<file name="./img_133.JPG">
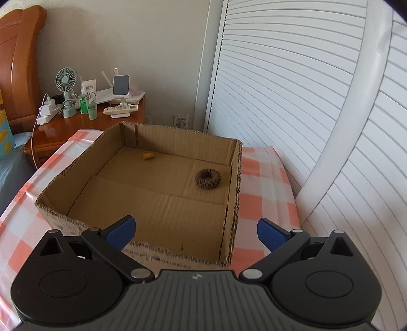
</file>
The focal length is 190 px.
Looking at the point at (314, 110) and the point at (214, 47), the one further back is the point at (214, 47).
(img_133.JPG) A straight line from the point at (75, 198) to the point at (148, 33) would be 81 cm long.
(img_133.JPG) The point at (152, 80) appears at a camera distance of 85 cm.
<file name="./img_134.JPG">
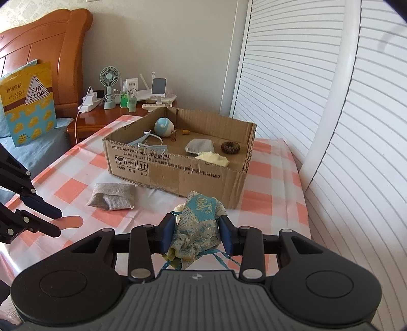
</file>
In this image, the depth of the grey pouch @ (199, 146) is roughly 40 cm.
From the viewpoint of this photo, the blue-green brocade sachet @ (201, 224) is 13 cm away.
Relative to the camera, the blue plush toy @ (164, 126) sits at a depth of 44 cm.
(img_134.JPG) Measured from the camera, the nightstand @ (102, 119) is 71 cm away.
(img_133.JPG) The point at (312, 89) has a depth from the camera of 32 cm.
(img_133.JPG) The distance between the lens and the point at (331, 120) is 28 cm.
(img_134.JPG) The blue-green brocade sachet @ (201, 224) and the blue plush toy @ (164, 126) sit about 35 cm from each other.
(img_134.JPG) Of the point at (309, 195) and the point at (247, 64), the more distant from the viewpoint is the point at (247, 64).
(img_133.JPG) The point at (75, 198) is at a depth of 27 cm.
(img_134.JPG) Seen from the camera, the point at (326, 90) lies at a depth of 36 cm.
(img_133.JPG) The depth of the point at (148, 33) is 68 cm.
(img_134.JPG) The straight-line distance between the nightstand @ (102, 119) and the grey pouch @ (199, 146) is 54 cm.
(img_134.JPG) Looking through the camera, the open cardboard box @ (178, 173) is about 29 cm away.
